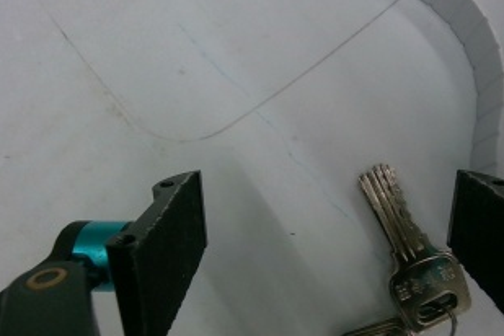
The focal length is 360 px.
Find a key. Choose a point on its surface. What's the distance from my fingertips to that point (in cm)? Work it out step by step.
Where the fingertips would meet: pixel (318, 199), depth ≈ 11.2 cm
Key: pixel (428, 289), depth ≈ 10.9 cm
Ahead = object depth - fingertip depth = 10.9 - 11.2 = -0.3 cm
Right of the fingertips ≈ 3.4 cm
Down from the fingertips ≈ 2.8 cm
Distance = √(ahead² + right² + down²) = √((-0.3)² + 3.4² + 2.8²) = 4.4 cm
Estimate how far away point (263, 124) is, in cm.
12.8
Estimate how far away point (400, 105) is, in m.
0.129
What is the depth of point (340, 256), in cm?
11.9
